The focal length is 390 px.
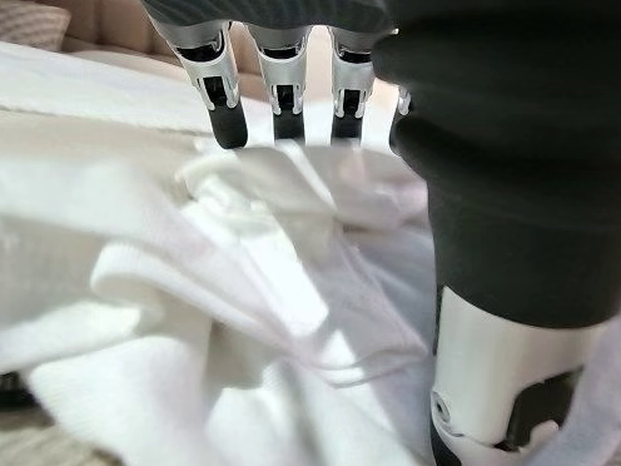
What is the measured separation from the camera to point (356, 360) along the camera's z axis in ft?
0.313

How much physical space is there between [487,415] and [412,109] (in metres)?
0.050

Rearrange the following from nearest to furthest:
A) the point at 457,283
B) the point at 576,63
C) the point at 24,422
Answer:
the point at 576,63 < the point at 457,283 < the point at 24,422

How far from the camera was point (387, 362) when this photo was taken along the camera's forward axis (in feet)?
0.316

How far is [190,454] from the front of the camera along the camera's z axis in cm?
7.6

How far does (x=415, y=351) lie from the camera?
3.90 inches

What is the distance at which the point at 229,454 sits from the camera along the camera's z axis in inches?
3.06

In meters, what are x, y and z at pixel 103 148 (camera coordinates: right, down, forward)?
(-0.076, -0.031, 0.144)

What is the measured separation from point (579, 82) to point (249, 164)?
0.326ft

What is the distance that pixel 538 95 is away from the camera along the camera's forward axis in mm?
39

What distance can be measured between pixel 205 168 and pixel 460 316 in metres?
0.096

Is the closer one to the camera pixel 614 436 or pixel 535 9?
pixel 535 9

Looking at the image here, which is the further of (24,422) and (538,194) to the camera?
(24,422)

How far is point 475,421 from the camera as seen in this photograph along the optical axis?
0.066 metres

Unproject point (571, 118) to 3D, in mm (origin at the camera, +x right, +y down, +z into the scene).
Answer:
(27, -12, 40)

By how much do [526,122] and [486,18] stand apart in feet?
0.038

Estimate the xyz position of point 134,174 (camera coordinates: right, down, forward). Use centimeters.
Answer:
(-5.8, -1.9, 13.0)

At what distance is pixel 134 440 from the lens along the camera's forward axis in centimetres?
7.6

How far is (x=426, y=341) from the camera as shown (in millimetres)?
105

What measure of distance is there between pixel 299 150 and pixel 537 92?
92 mm

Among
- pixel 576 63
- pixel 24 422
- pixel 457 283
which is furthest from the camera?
pixel 24 422

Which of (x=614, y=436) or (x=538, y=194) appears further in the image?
(x=614, y=436)
